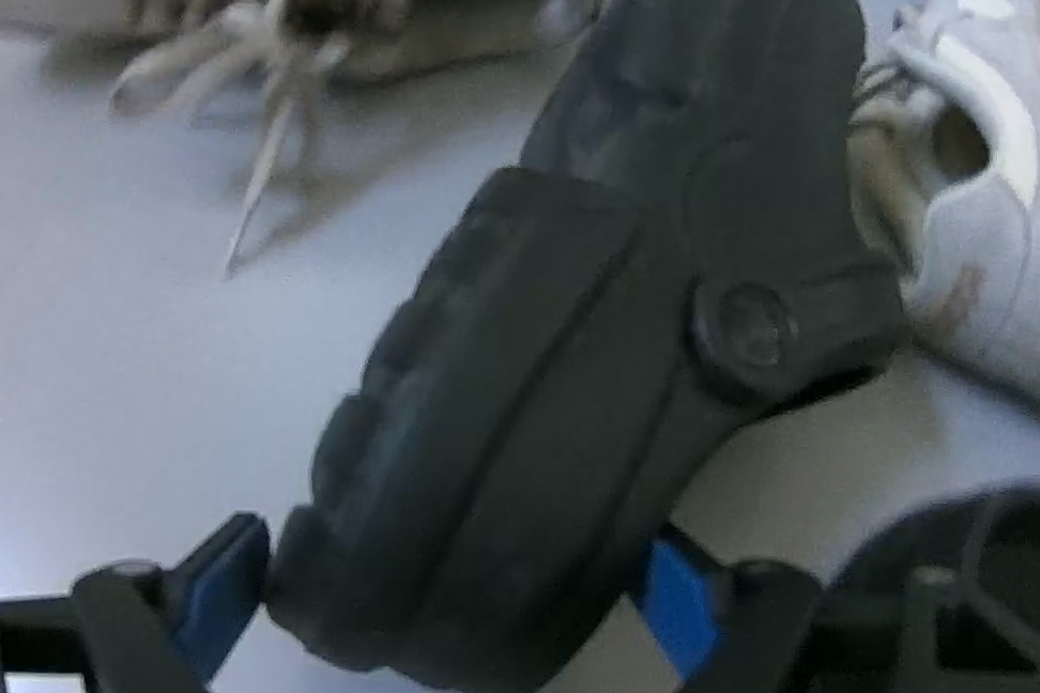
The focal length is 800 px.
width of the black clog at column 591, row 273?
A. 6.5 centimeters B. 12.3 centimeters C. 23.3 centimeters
A
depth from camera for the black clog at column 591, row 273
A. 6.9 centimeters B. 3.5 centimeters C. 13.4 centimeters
C
